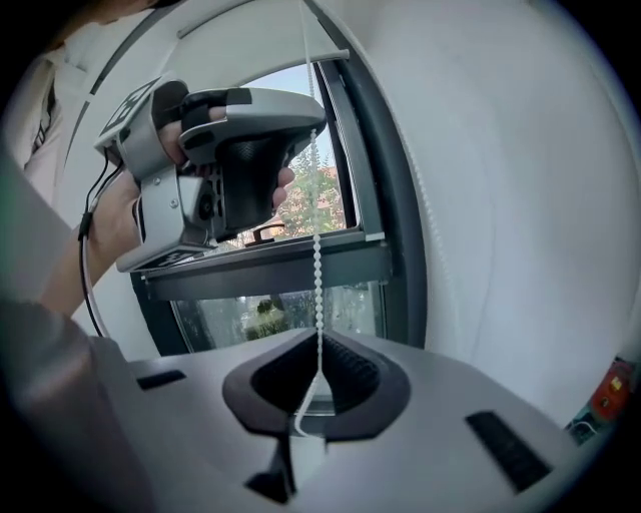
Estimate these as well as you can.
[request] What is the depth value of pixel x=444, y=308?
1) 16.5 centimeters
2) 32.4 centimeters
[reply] 1)
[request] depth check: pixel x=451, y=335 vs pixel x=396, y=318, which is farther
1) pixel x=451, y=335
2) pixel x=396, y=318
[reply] 2)
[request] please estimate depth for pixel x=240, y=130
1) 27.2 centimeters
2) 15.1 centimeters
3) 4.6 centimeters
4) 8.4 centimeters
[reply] 4)
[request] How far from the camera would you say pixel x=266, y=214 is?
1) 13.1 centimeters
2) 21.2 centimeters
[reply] 1)
